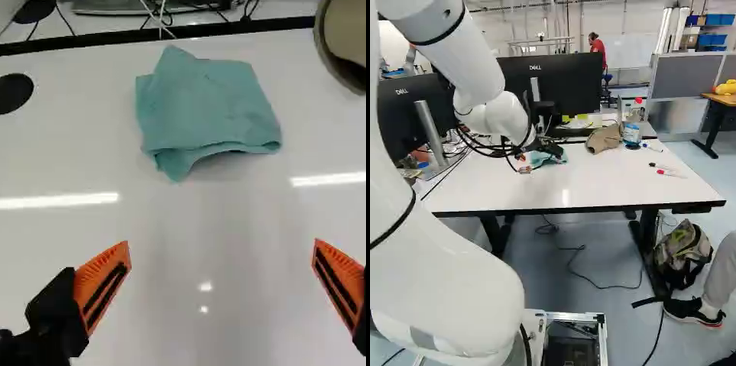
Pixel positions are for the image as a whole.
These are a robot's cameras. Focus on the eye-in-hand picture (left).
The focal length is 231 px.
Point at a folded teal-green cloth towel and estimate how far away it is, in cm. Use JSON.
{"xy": [203, 109], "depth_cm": 31.4}
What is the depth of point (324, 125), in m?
0.357
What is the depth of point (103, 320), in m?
0.258
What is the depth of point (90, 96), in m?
0.378
